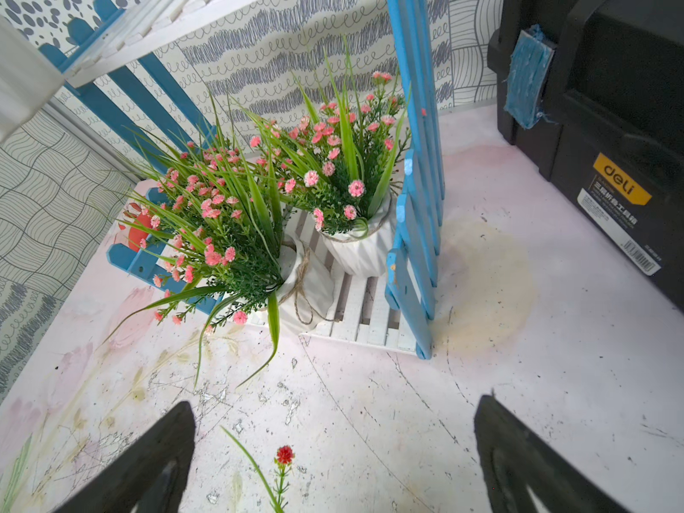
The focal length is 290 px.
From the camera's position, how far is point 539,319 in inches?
10.78

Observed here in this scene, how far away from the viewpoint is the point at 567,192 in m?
0.307

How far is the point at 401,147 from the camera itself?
9.33 inches

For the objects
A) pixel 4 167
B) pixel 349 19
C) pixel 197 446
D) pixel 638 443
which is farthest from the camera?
pixel 4 167

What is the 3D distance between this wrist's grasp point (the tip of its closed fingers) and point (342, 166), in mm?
178

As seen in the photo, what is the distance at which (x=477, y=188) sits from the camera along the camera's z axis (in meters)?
0.365

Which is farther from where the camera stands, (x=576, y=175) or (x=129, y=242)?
(x=129, y=242)

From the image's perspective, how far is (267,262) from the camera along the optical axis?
0.263m

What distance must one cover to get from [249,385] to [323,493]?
0.446 feet

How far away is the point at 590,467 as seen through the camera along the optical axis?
0.220 metres

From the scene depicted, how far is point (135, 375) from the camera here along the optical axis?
417mm

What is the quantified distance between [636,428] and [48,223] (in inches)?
37.26

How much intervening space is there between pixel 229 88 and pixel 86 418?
21.25 inches

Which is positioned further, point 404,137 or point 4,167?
point 4,167

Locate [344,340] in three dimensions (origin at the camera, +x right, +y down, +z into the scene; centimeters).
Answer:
(0.2, 8.4, 31.3)

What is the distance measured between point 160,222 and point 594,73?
1.253ft

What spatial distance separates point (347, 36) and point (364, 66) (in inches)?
1.81

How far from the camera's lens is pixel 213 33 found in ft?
1.413

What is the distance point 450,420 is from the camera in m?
0.261

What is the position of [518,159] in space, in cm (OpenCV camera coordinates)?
(21.8, -11.3, 36.4)

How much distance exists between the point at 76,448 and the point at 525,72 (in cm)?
68.7

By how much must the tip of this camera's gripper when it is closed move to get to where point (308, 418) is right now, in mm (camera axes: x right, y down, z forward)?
(-32, 109, 206)

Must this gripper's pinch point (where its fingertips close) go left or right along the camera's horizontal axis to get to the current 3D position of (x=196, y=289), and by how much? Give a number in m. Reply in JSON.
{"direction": "left", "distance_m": 0.122}

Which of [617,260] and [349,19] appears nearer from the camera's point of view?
[617,260]

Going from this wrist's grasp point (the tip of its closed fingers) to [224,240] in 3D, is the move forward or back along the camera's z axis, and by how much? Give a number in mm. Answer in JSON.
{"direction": "forward", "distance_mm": 134}

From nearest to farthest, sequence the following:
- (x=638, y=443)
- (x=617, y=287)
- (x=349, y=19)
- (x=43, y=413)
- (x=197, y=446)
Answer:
1. (x=638, y=443)
2. (x=617, y=287)
3. (x=197, y=446)
4. (x=349, y=19)
5. (x=43, y=413)

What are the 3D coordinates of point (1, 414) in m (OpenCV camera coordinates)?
(-0.596, 0.258, 0.482)
